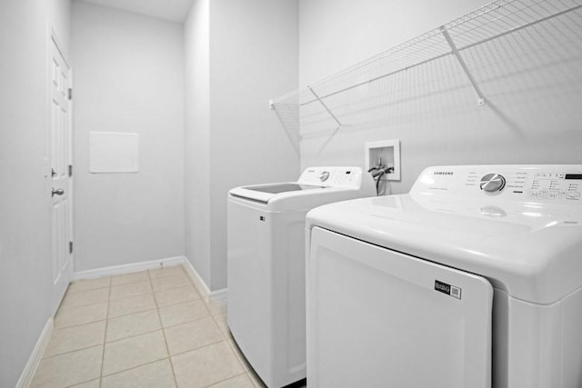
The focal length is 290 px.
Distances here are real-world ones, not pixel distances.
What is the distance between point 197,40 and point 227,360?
249 cm

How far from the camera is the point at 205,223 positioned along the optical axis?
7.91ft

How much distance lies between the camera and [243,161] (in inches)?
93.1

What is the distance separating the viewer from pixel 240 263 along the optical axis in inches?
62.4

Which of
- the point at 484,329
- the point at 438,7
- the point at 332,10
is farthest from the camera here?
the point at 332,10

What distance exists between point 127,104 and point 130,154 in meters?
0.50

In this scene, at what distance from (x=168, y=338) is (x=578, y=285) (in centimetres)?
199

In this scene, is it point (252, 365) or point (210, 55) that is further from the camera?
point (210, 55)

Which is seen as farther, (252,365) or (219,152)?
(219,152)

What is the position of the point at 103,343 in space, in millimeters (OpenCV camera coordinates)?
(-1164, 924, 1775)

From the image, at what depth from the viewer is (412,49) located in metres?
1.51

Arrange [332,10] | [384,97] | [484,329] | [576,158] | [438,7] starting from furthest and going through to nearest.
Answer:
1. [332,10]
2. [384,97]
3. [438,7]
4. [576,158]
5. [484,329]

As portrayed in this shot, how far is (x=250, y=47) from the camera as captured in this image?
2.35 m

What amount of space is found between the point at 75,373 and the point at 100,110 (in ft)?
7.52

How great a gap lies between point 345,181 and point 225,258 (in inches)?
49.2

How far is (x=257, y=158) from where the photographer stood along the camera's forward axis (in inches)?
95.2

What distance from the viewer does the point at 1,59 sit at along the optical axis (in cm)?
120

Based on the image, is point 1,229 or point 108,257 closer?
point 1,229

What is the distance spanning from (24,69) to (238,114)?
50.3 inches

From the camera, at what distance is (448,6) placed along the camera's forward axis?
1.34m

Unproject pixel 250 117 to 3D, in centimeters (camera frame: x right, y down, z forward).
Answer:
(-34, -64, 238)

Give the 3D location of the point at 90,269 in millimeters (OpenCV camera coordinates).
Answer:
(-1962, 738, 2803)

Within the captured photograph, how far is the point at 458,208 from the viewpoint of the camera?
36.2 inches
